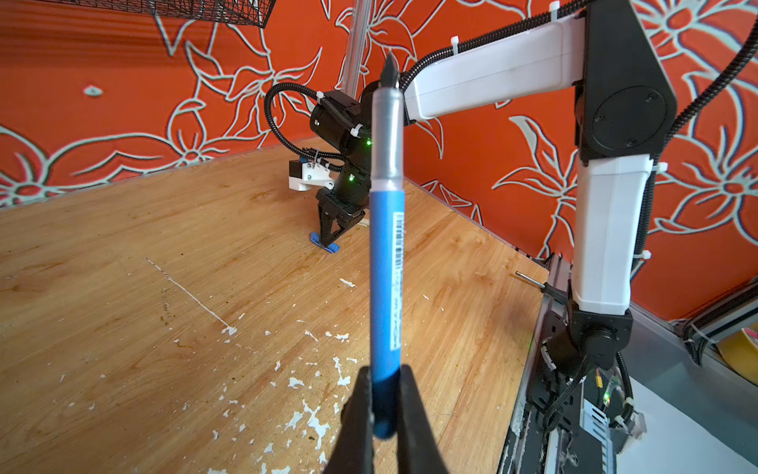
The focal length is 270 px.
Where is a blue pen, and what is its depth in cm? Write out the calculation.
Pixel: (388, 194)
Edges: (370, 246), (403, 246)
Span in pixels = 403 - 370 = 33 px
True span ≈ 1.0 cm
Depth = focal length * true span / span in pixels = 270 * 1.0 / 33 = 8.2 cm
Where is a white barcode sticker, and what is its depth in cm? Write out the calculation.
Pixel: (398, 218)
Edges: (395, 350), (398, 212)
Span in pixels = sqrt((398 - 395)^2 + (350 - 212)^2) = 138 px
True span ≈ 4.1 cm
Depth = focal length * true span / span in pixels = 270 * 4.1 / 138 = 8.0 cm
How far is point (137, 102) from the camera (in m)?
0.47
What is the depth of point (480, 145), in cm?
69.2
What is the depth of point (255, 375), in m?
0.32
